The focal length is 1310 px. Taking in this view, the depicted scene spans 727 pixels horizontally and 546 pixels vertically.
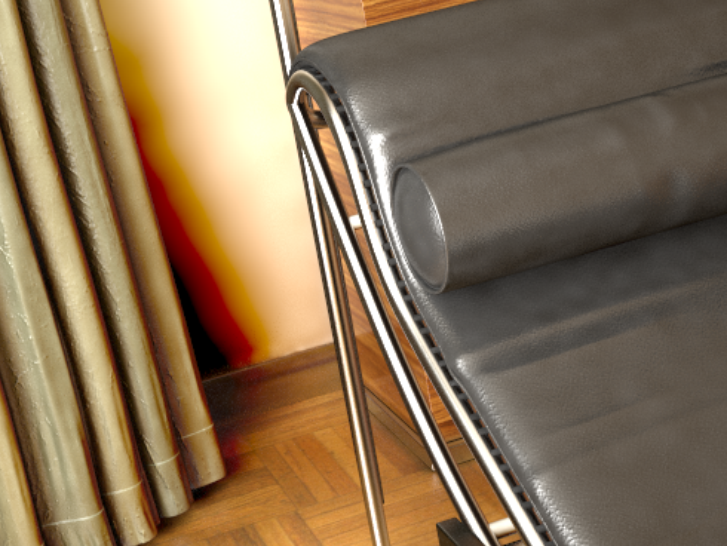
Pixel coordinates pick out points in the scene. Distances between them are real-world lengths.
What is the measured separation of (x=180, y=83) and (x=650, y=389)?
1291 millimetres

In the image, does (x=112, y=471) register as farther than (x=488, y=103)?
Yes

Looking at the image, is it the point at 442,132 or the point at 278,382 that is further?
the point at 278,382

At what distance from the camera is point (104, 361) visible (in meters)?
1.97

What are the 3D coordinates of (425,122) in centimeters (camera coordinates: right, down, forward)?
(6, -15, 134)

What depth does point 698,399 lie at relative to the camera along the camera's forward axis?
1.23m

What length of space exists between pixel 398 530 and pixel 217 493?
0.36m

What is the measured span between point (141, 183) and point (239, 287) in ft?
1.39

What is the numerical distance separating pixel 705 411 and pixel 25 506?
3.43 feet

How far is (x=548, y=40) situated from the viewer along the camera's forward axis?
55.5 inches

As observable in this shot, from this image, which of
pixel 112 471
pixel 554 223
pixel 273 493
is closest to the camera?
pixel 554 223

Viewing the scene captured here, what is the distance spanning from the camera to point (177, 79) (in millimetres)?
2295

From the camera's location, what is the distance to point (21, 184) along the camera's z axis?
6.13 feet

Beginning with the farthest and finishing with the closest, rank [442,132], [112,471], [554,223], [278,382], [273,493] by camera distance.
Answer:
1. [278,382]
2. [273,493]
3. [112,471]
4. [442,132]
5. [554,223]

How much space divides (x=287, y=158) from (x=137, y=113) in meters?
0.29

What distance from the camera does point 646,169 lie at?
1256 millimetres

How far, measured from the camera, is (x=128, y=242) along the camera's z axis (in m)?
2.07

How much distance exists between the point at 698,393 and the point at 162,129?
1312 millimetres

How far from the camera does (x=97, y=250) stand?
6.51ft

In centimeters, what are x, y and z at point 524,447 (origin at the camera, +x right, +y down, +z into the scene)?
(14, 15, 119)

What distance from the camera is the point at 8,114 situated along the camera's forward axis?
1837 mm

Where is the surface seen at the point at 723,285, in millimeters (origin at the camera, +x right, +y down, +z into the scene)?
(349, 12, 1328)

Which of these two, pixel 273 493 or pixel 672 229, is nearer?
pixel 672 229
